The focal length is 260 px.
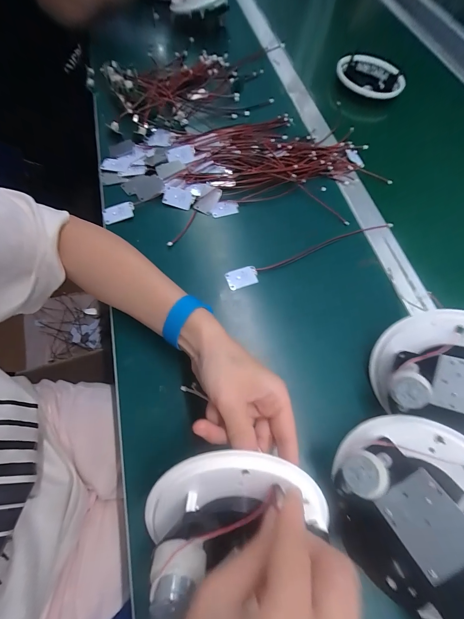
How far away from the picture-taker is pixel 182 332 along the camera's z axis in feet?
0.745

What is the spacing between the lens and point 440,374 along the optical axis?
0.228 m

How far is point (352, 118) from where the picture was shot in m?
0.520

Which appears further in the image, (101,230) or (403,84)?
(403,84)

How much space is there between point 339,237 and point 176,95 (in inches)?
13.64

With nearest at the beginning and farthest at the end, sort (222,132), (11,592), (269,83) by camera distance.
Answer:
(11,592), (222,132), (269,83)

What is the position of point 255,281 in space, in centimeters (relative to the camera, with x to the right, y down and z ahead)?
(3.0, -3.5, 32.4)

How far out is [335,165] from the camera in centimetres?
40.6

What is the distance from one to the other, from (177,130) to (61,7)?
27.8cm

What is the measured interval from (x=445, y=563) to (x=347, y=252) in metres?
0.301

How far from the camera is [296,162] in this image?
39.5cm

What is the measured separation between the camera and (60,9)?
1.393ft

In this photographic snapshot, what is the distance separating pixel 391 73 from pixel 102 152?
22.78 inches

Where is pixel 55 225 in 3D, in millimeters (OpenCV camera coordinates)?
(-165, -79, 244)

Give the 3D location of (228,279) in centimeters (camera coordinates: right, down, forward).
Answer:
(-0.5, -3.7, 31.6)

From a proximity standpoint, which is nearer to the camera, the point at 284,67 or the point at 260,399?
the point at 260,399

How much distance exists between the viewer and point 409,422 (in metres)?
0.230

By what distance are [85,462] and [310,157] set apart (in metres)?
0.541

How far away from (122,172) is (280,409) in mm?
369

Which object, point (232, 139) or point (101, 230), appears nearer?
point (101, 230)

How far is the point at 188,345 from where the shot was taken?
22.7cm

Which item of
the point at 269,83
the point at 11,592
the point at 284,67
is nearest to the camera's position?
the point at 11,592

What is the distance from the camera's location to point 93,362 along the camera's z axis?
650 millimetres
